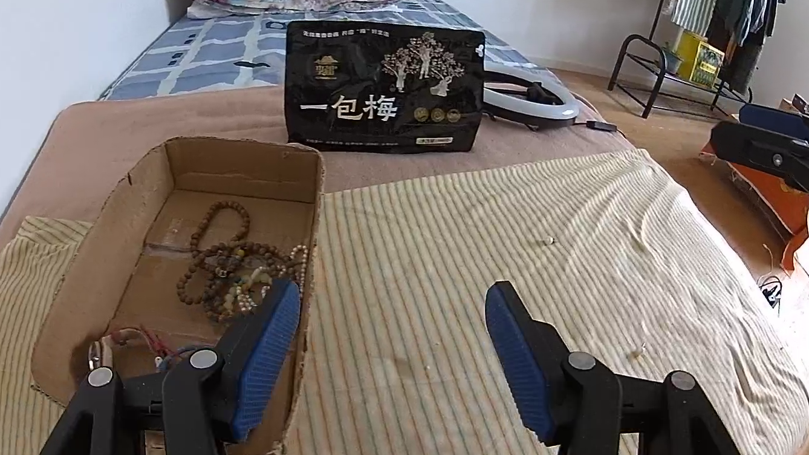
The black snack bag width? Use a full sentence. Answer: The real width of the black snack bag is roughly 0.152 meters.
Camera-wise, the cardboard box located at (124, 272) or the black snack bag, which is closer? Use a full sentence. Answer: When the cardboard box located at (124, 272) and the black snack bag are compared by distance to the camera, the closer is the cardboard box.
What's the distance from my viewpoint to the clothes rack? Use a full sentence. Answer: Along the camera's viewing axis, the clothes rack is 1.583 meters out.
